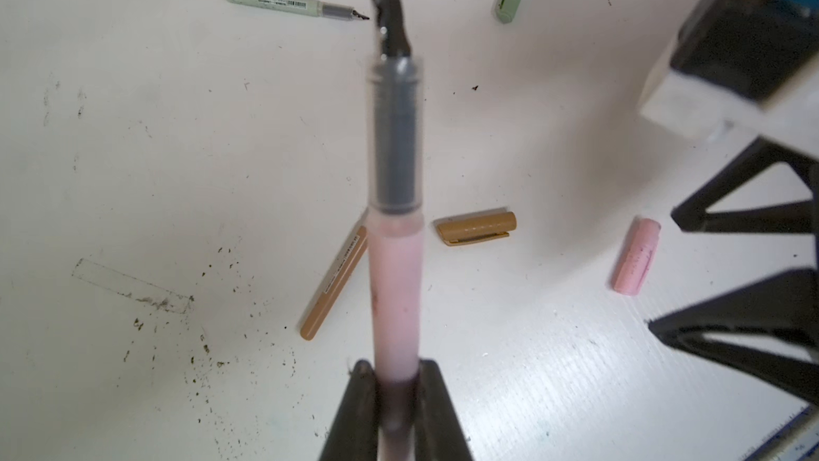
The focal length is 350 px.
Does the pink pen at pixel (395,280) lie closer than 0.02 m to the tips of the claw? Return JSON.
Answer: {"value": false}
